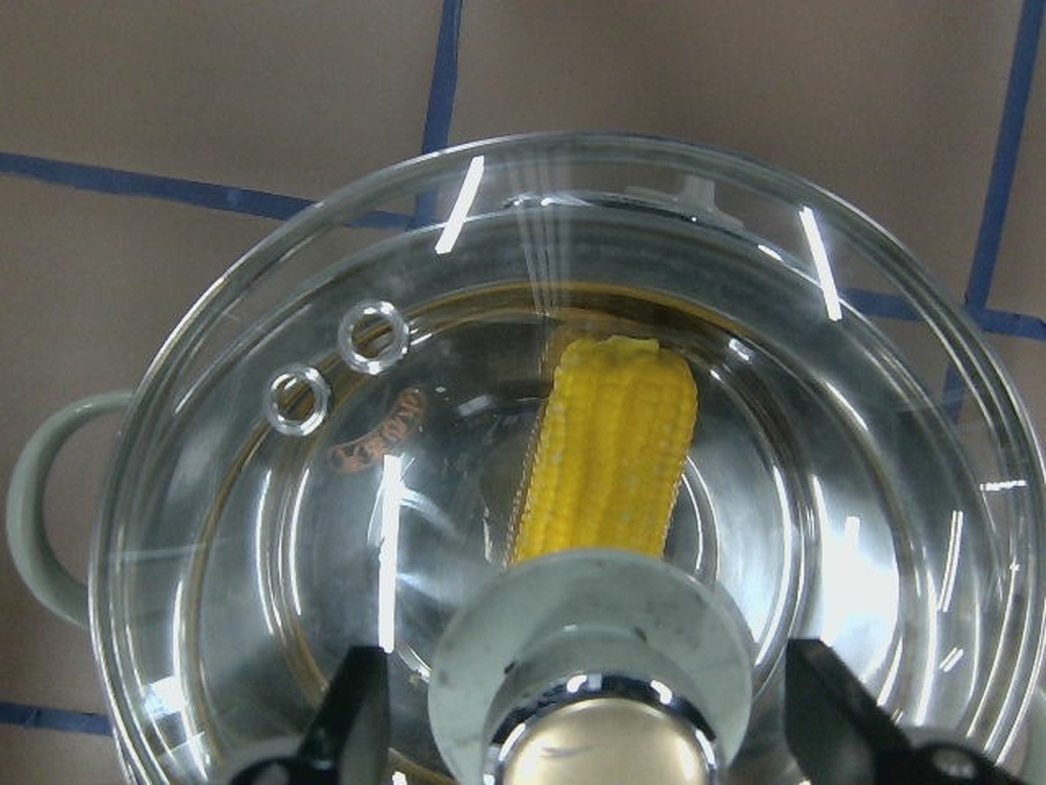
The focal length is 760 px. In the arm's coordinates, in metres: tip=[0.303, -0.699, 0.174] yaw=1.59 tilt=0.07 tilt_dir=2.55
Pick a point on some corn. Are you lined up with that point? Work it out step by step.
Corn: at (618, 417)
Where the gripper would land: (583, 667)
Offset right in the image ≈ 0.021 m
Offset up in the image ≈ 0.047 m
Image right, in the arm's axes = (cos(yaw), sin(yaw)) = (cos(1.59), sin(1.59)) = (-0.019, 1.000)
Image up, in the arm's axes = (-sin(yaw), cos(yaw)) = (-1.000, -0.019)
Move = offset right × image right + offset up × image up = 0.021 × (-0.019, 1.000) + 0.047 × (-1.000, -0.019) = (-0.047, 0.020) m
Goal = tip + move = (0.303, -0.699) + (-0.047, 0.020) = (0.256, -0.679) m
Distance to move = √((-0.047)² + 0.020²) = 0.051 m
Lined up (within 0.02 m)? 0.051 ≥ 0.02, so no
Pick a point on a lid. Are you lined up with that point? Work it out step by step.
Lid: at (317, 478)
Where the gripper would land: (583, 667)
Offset right in the image ≈ -0.077 m
Offset up in the image ≈ 0.027 m
Image right, in the arm's axes = (cos(yaw), sin(yaw)) = (cos(1.59), sin(1.59)) = (-0.019, 1.000)
Image up, in the arm's axes = (-sin(yaw), cos(yaw)) = (-1.000, -0.019)
Move = offset right × image right + offset up × image up = -0.077 × (-0.019, 1.000) + 0.027 × (-1.000, -0.019) = (-0.026, -0.078) m
Goal = tip + move = (0.303, -0.699) + (-0.026, -0.078) = (0.277, -0.777) m
Distance to move = √((-0.026)² + (-0.078)²) = 0.082 m
Lined up (within 0.02 m)? 0.082 ≥ 0.02, so no
